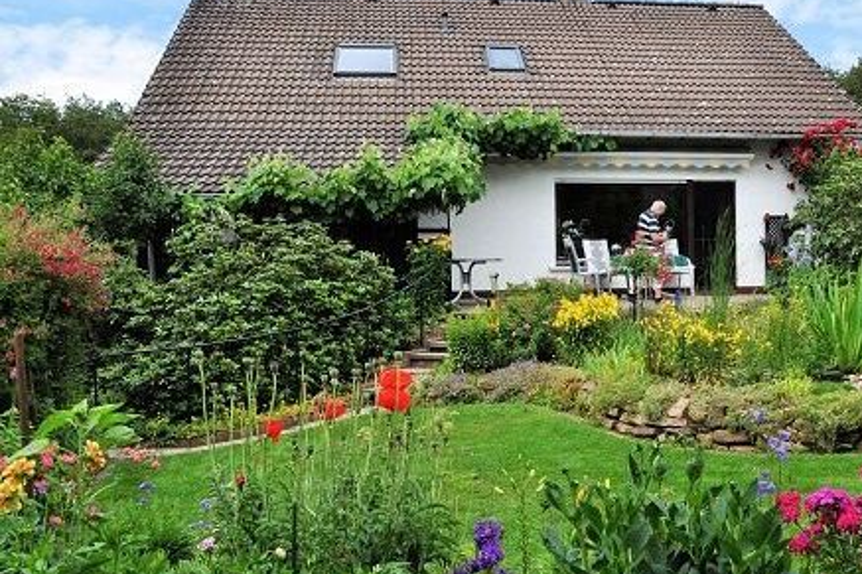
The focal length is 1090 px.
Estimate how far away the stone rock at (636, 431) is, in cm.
889.8
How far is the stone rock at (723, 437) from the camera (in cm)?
849.2
